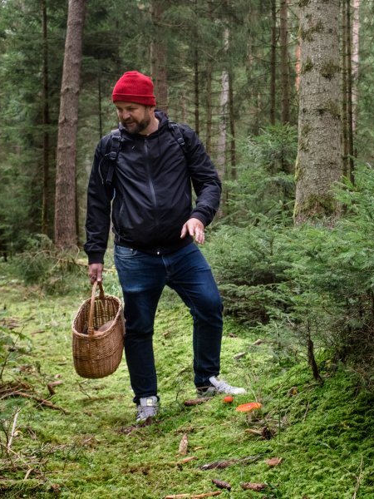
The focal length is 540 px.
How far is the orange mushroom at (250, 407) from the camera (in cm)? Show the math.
Edge pixels: (235, 410), (261, 404)
Actual span ≈ 16.8 cm
Span in the image = √((261 − 235)² + (410 − 404)²) = 27 px
Depth = focal length × actual span ÷ span in the image = 540 × 16.8 ÷ 27 = 336.0 cm
